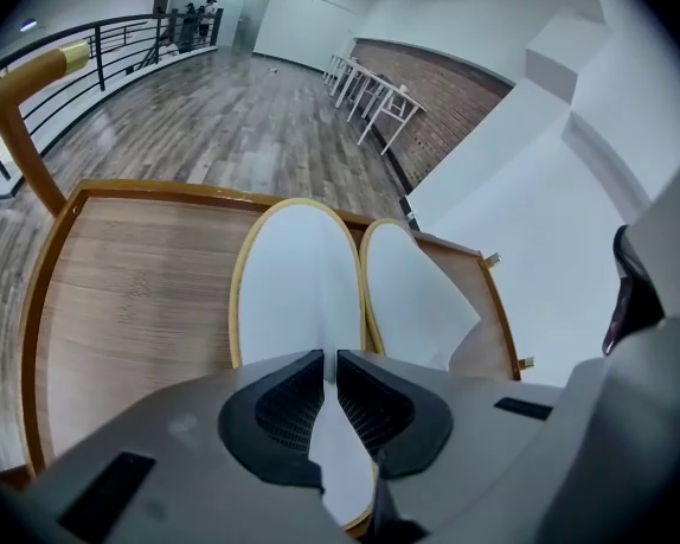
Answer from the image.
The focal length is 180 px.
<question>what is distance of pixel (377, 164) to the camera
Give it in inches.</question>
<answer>70.6 inches</answer>
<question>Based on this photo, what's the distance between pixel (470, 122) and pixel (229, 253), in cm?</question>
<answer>200.0 centimeters</answer>
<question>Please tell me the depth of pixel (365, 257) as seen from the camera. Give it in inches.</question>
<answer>6.9 inches</answer>
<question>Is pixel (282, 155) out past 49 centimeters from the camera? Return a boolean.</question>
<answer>true</answer>
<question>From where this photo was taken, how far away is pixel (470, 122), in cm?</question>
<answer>107.2 centimeters</answer>
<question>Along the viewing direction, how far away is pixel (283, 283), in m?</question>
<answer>0.123 meters</answer>
